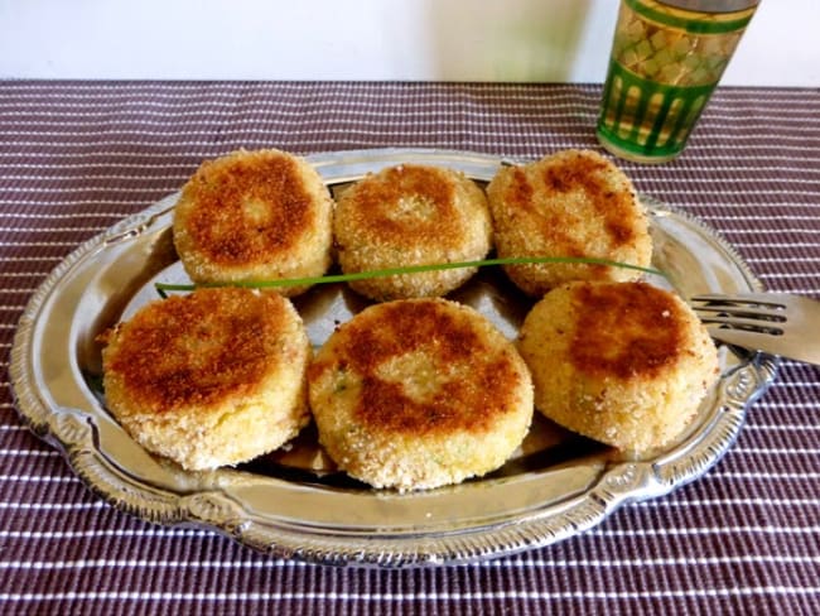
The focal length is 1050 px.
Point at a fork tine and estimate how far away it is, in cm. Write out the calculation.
Position in the image: (743, 299)
Edge pixels: (690, 298), (787, 299)
Size in pixels = √((787 - 690)² + (299 - 298)²) = 97 px
Real size ≈ 3.8 cm
Distance from the camera = focal length · real size / size in pixels = 1050 · 3.8 / 97 = 41.1 cm
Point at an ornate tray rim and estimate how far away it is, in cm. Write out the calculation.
Position in the image: (362, 539)
Edge pixels: (22, 413), (722, 451)
Size in pixels = √((722 - 22)² + (451 - 413)²) = 701 px
Real size ≈ 23.5 cm
Distance from the camera = focal length · real size / size in pixels = 1050 · 23.5 / 701 = 35.2 cm
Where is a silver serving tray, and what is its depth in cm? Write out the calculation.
Position in the image: (300, 471)
Edge pixels: (17, 395), (736, 427)
Size in pixels = √((736 - 17)² + (427 - 395)²) = 720 px
Real size ≈ 24.9 cm
Distance from the camera = focal length · real size / size in pixels = 1050 · 24.9 / 720 = 36.3 cm
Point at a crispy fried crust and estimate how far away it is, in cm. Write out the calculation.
Position in the image: (419, 395)
Edge pixels: (310, 393), (530, 398)
Size in pixels = √((530 - 310)² + (398 - 393)²) = 220 px
Real size ≈ 7.6 cm
Distance from the camera = focal length · real size / size in pixels = 1050 · 7.6 / 220 = 36.3 cm
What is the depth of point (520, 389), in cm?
36.4
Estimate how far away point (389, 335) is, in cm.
37.6
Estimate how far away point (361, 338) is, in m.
0.375
